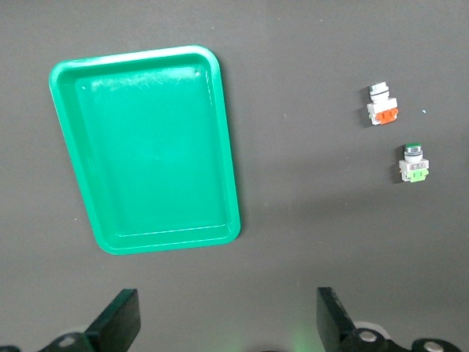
Q: how far is the green tray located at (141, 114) off the gripper centerline, left or right?
A. right: 16.9 centimeters B. left: 16.9 centimeters
A: B. left: 16.9 centimeters
Q: remaining TCP advance to the green tray?
A. 36.0 centimeters B. 55.3 centimeters
A: A. 36.0 centimeters
Q: What is the vertical displacement of the green tray from the gripper axis in the gripper's own frame?
A. up: 16.1 centimeters B. down: 16.1 centimeters
A: A. up: 16.1 centimeters
